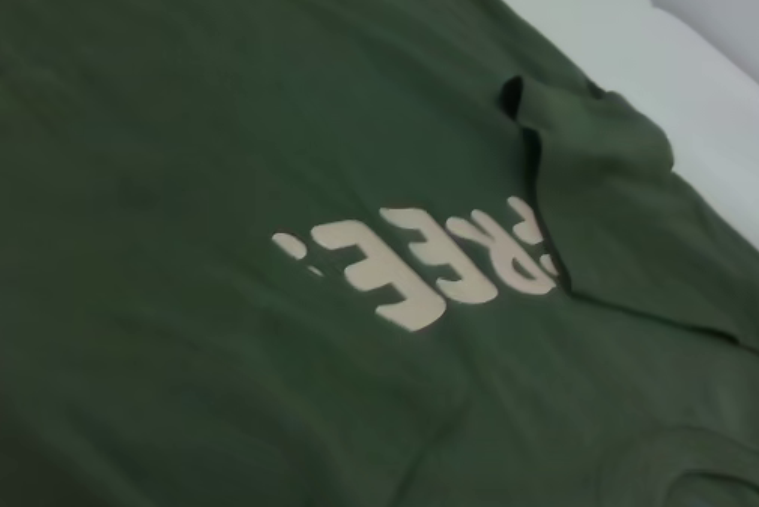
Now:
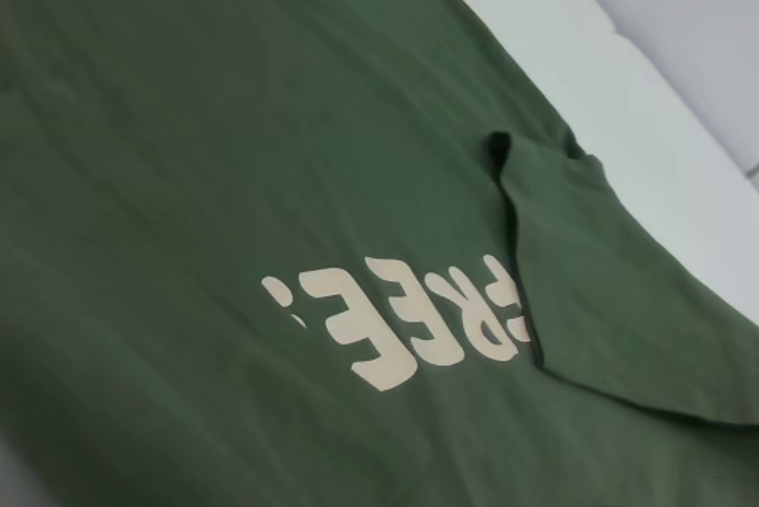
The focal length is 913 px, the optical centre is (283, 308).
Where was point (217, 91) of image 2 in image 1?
[251, 119]
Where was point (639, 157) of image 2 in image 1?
[703, 127]
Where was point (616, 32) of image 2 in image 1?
[656, 7]
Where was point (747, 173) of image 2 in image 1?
out of view
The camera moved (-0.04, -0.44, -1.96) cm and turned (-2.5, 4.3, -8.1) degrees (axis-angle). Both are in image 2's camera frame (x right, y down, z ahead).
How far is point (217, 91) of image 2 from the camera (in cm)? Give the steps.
In image 1: (251, 119)
Lens distortion: small
With the camera's turn undone = (251, 119) rotated by (2.5, -4.3, 8.1) degrees = (212, 69)
Parallax in y = 69 − 91 = -22 px
Pixels from centre = 69 − 308 = -239 px
Depth = (focal length × move down − pixels from centre × move ahead) ÷ parallax = (913 × (-0.44) − (-239) × (-1.96)) ÷ (-22) = (-401.72 − 468.44) ÷ (-22) = -870.16 ÷ (-22) = 39.6 cm
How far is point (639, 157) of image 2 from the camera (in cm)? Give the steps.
In image 1: (703, 127)
Lens distortion: small
With the camera's turn undone = (703, 127) rotated by (2.5, -4.3, 8.1) degrees = (649, 147)
Parallax in x = 649 − 639 = 10 px
Pixels from centre = 649 − 283 = 366 px
Depth = (focal length × move right − pixels from centre × move ahead) ÷ parallax = (913 × (-0.04) − 366 × (-1.96)) ÷ 10 = (-36.52 − (-717.36)) ÷ 10 = 680.84 ÷ 10 = 68.1 cm
